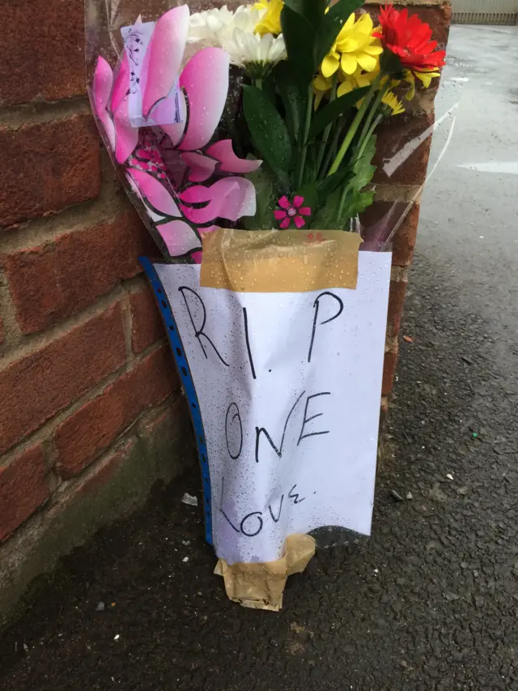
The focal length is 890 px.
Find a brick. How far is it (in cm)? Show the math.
Pixel: (113, 411)
Endpoints: (58, 462), (171, 358)
Size in the image = sqrt((171 - 58)^2 + (462 - 358)^2) = 154 px
Real size ≈ 16.0 cm
Depth = focal length * real size / size in the image = 890 * 16.0 / 154 = 92.5 cm
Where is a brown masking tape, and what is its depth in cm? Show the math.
Pixel: (279, 259)
Endpoints: (201, 261), (357, 259)
Size in the image = sqrt((357 - 201)^2 + (261 - 259)^2) = 156 px
Real size ≈ 13.9 cm
Depth = focal length * real size / size in the image = 890 * 13.9 / 156 = 79.3 cm
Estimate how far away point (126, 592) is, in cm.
92.2
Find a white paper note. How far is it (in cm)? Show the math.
Pixel: (286, 403)
Endpoints: (281, 553), (283, 293)
Size in the image = sqrt((283 - 281)^2 + (553 - 293)^2) = 260 px
Real size ≈ 25.1 cm
Depth = focal length * real size / size in the image = 890 * 25.1 / 260 = 85.9 cm
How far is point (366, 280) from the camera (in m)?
0.820
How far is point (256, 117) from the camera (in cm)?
79.3
